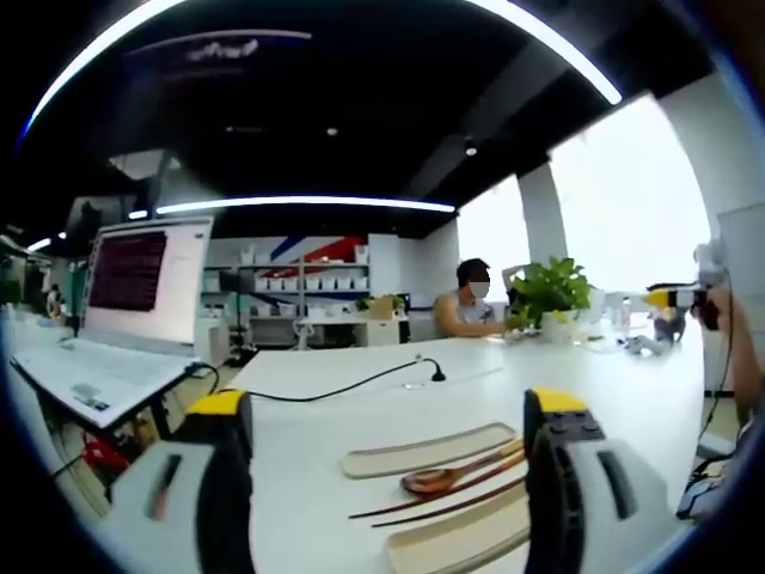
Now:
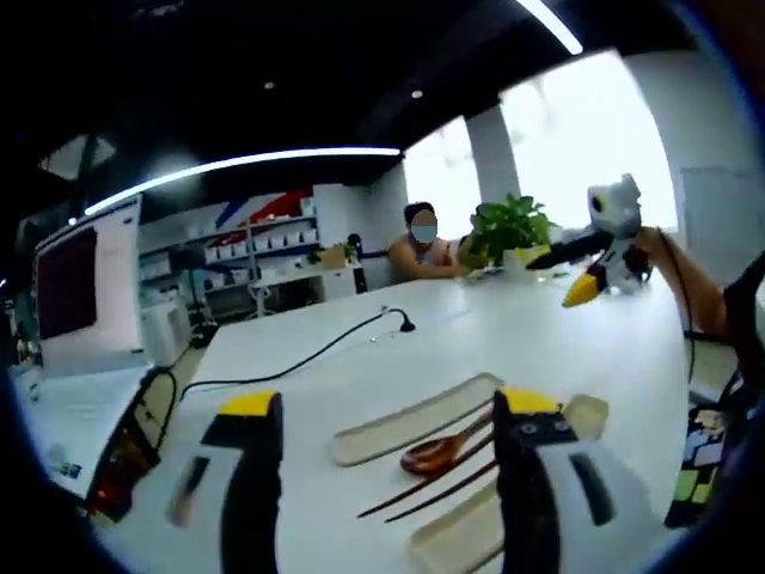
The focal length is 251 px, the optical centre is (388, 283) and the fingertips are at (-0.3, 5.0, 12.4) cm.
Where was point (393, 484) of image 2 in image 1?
[391, 499]
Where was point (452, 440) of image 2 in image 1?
[453, 471]
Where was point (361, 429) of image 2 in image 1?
[375, 452]
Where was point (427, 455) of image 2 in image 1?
[425, 478]
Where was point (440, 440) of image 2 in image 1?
[442, 469]
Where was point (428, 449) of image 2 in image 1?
[428, 474]
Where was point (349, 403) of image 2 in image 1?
[369, 430]
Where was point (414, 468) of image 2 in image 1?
[410, 487]
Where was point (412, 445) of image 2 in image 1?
[418, 470]
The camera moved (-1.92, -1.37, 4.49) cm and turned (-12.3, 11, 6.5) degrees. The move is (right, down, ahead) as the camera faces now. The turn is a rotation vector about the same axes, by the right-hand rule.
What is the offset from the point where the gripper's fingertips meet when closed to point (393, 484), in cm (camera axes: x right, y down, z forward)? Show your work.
Same point in image 1: (391, 499)
Lens distortion: too large to triangulate
Depth by eye ≈ 17.8 cm
Right of the camera ≈ 0.5 cm
Down from the camera ≈ 18.8 cm
From the fingertips = (right, down, depth) - fingertips = (0.5, 18.8, 17.8) - (-0.3, 5.0, 12.4) = (0.8, 13.8, 5.4) cm
Between the fingers? no
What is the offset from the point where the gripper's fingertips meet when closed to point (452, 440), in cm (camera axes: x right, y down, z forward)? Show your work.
Same point in image 1: (453, 471)
Lens distortion: too large to triangulate
Depth by eye ≈ 21.7 cm
Right of the camera ≈ 6.6 cm
Down from the camera ≈ 16.3 cm
From the fingertips = (right, down, depth) - fingertips = (6.6, 16.3, 21.7) - (-0.3, 5.0, 12.4) = (6.9, 11.3, 9.3) cm
Between the fingers? no
